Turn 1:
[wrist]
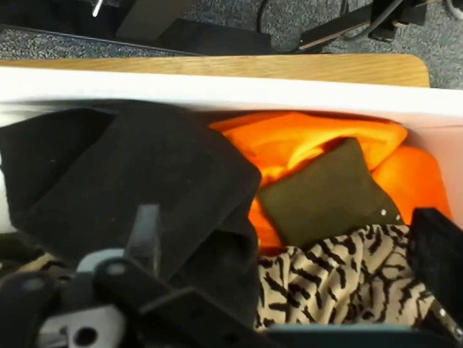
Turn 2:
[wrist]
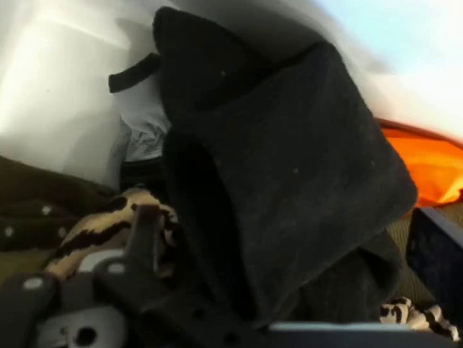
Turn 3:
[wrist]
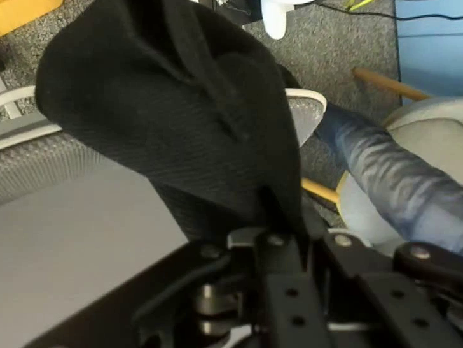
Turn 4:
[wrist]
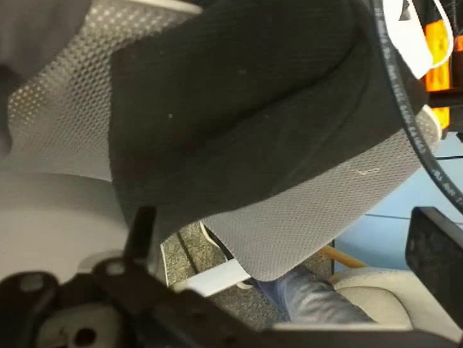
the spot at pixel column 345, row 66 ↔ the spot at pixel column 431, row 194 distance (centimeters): 142.7
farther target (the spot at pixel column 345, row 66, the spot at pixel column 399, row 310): spot at pixel column 399, row 310
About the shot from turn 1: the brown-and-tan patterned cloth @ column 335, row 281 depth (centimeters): 29.8
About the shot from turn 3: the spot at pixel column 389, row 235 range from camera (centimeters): 126.9
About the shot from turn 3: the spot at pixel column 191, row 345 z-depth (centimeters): 12.1
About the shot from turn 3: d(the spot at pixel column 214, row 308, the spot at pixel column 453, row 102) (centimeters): 131.2
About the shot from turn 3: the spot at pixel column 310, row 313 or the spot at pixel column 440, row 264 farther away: spot at pixel column 440, row 264
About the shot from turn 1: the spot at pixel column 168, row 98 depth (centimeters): 19.9
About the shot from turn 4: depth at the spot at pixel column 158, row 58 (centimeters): 17.6
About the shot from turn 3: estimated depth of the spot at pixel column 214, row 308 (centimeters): 12.1
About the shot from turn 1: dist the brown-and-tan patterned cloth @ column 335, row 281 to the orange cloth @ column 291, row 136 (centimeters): 9.5
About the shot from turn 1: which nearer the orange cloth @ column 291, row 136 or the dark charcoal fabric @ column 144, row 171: dark charcoal fabric
